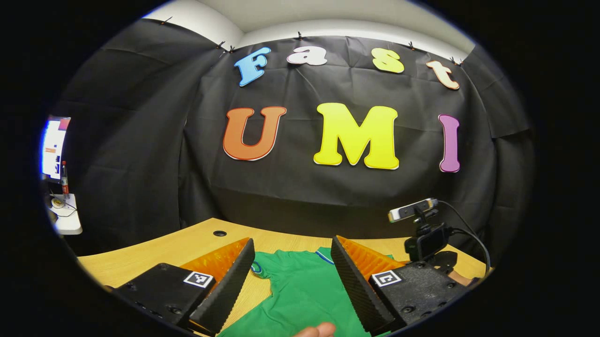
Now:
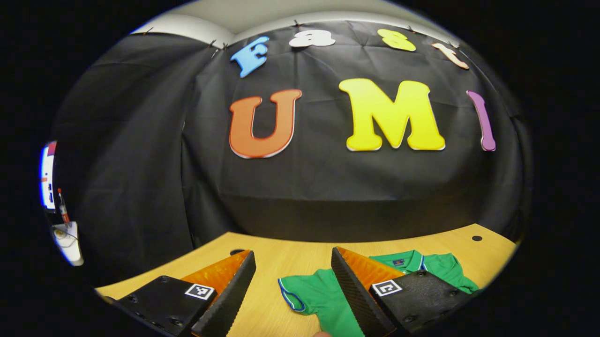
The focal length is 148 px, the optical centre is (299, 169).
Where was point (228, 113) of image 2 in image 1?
[225, 119]
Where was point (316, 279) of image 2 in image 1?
[275, 256]
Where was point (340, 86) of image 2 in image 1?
[318, 108]
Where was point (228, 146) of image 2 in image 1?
[222, 147]
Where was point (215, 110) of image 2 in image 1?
[214, 113]
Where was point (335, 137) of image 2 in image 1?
[306, 151]
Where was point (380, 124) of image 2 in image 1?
[343, 144]
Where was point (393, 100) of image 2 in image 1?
[359, 124]
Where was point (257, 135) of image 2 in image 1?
[245, 141]
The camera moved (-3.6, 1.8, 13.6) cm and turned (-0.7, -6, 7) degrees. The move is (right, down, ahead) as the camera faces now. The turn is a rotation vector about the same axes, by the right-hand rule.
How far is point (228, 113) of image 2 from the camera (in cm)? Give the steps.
Same point in image 1: (225, 119)
Lens distortion: too large to triangulate
Depth: about 54.3 cm
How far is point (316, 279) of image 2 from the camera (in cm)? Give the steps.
Same point in image 1: (275, 256)
Lens distortion: too large to triangulate
Depth: about 24.7 cm
